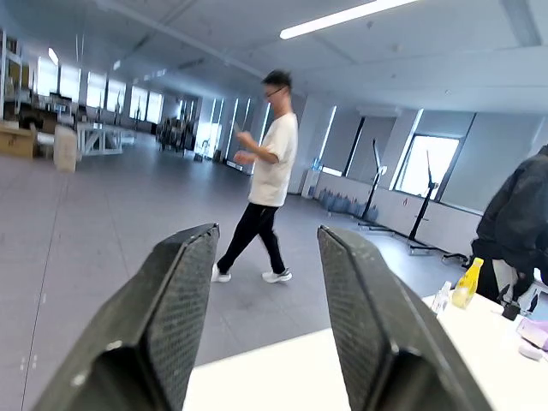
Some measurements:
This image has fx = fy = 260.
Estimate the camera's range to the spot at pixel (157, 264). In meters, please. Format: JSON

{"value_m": 0.067}

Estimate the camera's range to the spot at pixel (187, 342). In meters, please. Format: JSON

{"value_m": 0.070}

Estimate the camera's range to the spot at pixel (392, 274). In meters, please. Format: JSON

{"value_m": 0.065}

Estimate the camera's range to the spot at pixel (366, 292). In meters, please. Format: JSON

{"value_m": 0.061}

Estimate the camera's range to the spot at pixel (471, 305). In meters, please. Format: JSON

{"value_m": 1.077}

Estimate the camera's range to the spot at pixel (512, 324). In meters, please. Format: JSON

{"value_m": 1.001}

